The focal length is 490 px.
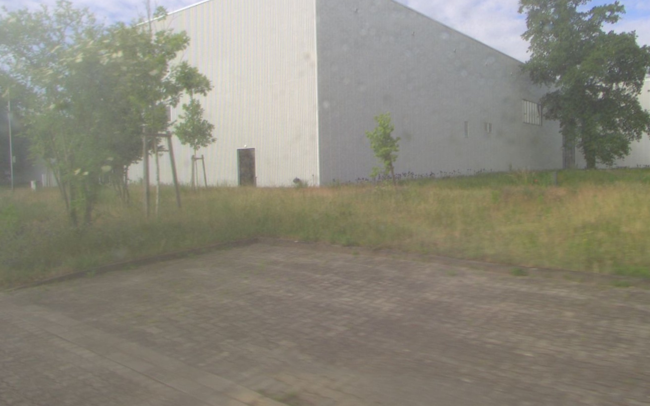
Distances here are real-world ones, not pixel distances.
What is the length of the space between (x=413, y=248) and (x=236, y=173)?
31.6 m

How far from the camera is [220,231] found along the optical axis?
9.56 metres

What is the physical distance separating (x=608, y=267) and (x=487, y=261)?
1572 millimetres

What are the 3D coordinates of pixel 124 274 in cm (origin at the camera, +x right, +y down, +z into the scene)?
(-290, 99, 745)

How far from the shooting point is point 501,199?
13.1 meters

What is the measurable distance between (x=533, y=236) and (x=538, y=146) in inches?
2579

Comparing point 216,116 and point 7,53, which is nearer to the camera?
point 7,53

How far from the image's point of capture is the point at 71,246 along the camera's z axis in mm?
7978

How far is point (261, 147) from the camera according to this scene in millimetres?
36008

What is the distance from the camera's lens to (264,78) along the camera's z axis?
1392 inches

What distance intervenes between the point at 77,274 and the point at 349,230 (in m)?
4.40

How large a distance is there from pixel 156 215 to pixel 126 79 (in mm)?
3128

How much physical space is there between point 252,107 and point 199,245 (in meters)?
28.7

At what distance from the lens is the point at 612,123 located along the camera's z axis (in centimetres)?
5451

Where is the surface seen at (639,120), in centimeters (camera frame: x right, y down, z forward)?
(3740, -945, 5485)

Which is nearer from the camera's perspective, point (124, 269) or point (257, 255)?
point (124, 269)

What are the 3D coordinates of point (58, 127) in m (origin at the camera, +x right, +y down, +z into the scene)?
(-4.19, -1.16, 8.08)

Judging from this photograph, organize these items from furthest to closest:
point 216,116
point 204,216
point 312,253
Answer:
1. point 216,116
2. point 204,216
3. point 312,253

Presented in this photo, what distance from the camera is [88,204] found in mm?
8787

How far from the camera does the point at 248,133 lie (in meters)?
36.8

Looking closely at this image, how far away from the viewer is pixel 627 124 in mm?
57995

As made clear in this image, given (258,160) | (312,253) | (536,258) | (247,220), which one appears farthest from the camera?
(258,160)
